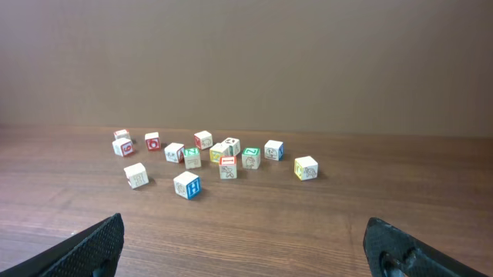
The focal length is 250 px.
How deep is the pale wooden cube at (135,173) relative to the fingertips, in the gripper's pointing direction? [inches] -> 11.7 inches
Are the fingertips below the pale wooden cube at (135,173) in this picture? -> Yes
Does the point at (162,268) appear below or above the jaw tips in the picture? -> Below
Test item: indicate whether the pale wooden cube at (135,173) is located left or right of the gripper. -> Left
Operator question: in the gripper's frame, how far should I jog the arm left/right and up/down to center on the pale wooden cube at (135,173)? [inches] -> 7.5 inches left; 6.6 inches down
